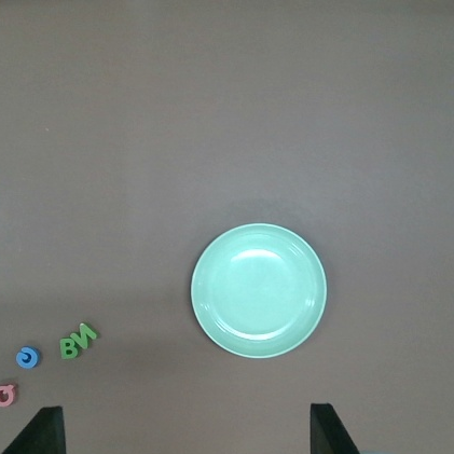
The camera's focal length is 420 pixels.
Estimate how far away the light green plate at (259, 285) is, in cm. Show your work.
Actual span ≈ 19.9 cm
Edge pixels: (198, 321), (319, 260)
Span in the image = √((319 − 198)² + (321 − 260)²) = 136 px
Depth = focal length × actual span / span in the image = 420 × 19.9 / 136 = 61.5 cm
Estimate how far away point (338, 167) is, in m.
0.628
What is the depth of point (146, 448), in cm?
64.4
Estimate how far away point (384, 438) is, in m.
0.649
